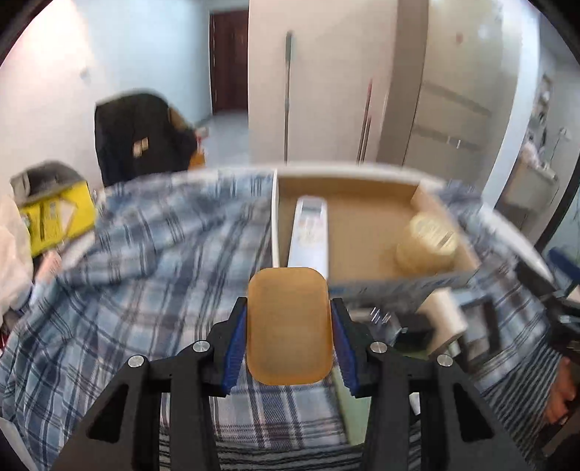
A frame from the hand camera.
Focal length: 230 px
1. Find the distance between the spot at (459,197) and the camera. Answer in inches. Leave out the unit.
13.6
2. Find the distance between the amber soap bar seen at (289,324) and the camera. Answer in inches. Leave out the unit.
4.1
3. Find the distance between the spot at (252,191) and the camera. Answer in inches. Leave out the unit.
13.8
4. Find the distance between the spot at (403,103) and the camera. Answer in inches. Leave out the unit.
40.8
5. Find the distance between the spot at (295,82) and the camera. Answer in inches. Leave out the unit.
48.9
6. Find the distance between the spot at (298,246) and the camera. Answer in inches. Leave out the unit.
9.6
